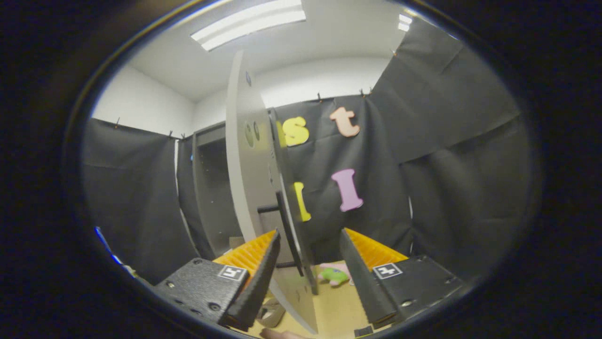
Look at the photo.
Input: please estimate depth for point column 348, row 65
I need it in mm.
Output: Around 1381 mm.
Input: Need depth of the shoe cabinet located at column 211, row 188 from the camera. I need it in mm.
Output: Around 607 mm.
Input: From where this photo was taken, how far away is point column 337, row 154 (mm)?
Output: Around 1023 mm.
